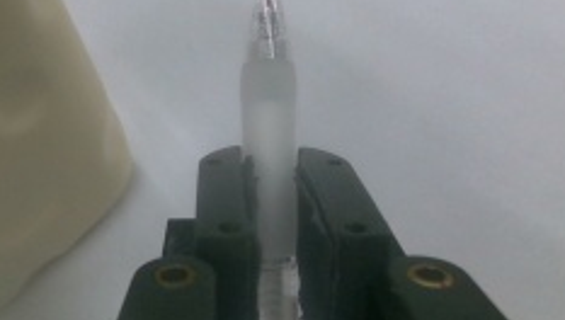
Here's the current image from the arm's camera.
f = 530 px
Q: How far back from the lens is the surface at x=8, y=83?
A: 3.9in
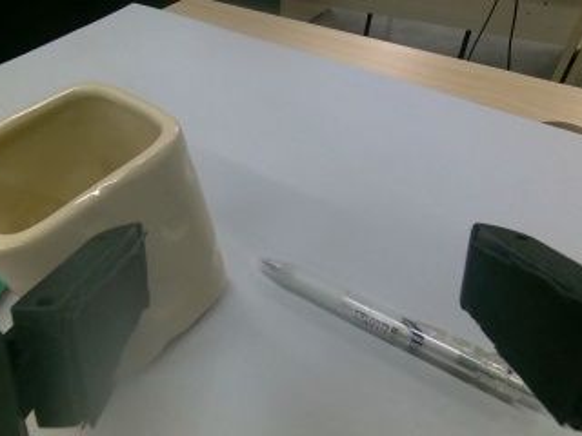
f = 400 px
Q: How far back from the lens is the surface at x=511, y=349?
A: 3.3in
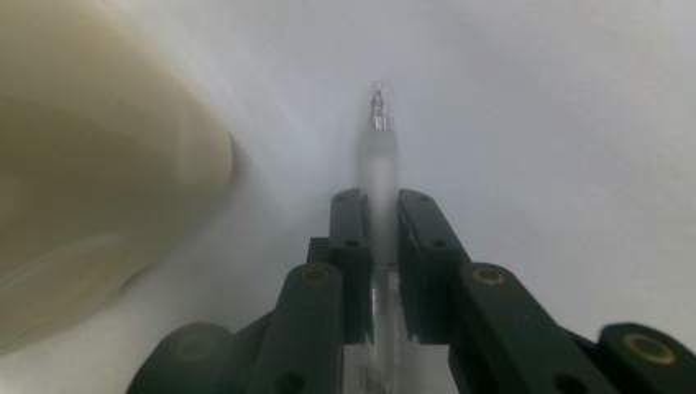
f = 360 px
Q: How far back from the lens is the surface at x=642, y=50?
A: 4.5in
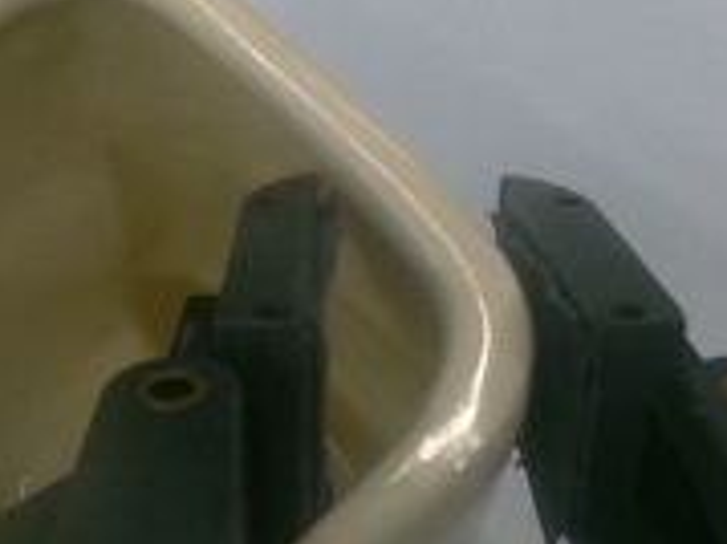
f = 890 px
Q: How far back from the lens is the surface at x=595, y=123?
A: 8.4in
